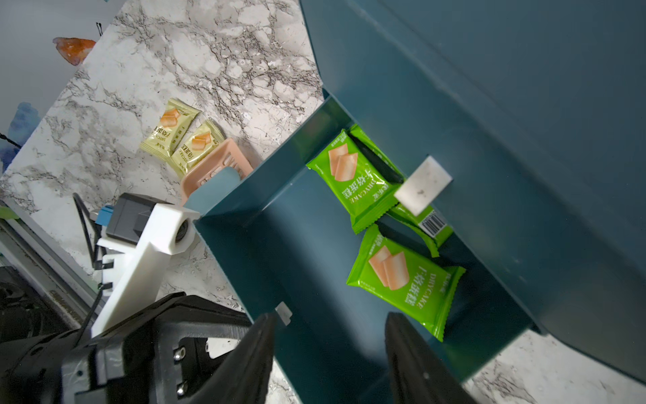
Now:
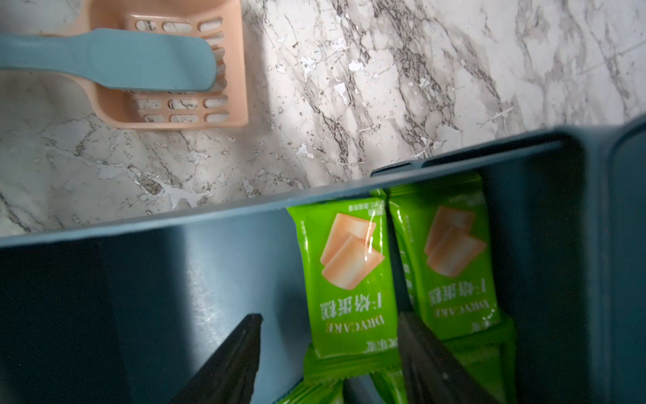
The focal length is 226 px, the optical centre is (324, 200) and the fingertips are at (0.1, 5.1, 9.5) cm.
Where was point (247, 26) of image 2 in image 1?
[242, 146]
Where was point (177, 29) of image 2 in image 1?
[216, 172]
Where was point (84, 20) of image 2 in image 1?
[184, 196]
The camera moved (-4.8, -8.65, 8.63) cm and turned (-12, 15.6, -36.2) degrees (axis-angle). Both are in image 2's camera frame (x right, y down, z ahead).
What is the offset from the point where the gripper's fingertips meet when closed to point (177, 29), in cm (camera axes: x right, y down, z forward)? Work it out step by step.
In image 1: (216, 172)
Lens distortion: small, but non-square pixels can throw off triangulation
Depth by eye: about 17.0 cm
Right of the camera: about -11.1 cm
Down from the camera: about -12.1 cm
From the fingertips = (right, down, depth) - fingertips = (-11.1, -12.1, 17.0) - (0.1, 5.1, 9.5) = (-11.2, -17.2, 7.5) cm
If I closed now, would that point be between the fingertips? no
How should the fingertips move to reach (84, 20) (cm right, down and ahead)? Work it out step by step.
In image 1: (184, 196)
Lens distortion: small
Without the rotation = (184, 196) rotated by (12, -15.6, 36.2) degrees = (126, 10)
Disparity in x = 126 - 84 = 42 px
Pixels from centre = 126 - 324 = -198 px
Depth = (focal length * move right - pixels from centre * move ahead) / disparity = (226 * (-4.8) - (-198) * 8.63) / 42 = (-1084.8 - (-1708.74)) / 42 = 623.94 / 42 = 14.9 cm
Right of the camera: about -15.9 cm
Down from the camera: about -11.1 cm
From the fingertips = (right, down, depth) - fingertips = (-15.9, -11.1, 14.9) - (0.1, 5.1, 9.5) = (-16.0, -16.2, 5.4) cm
If I closed now, would that point be between the fingertips? no
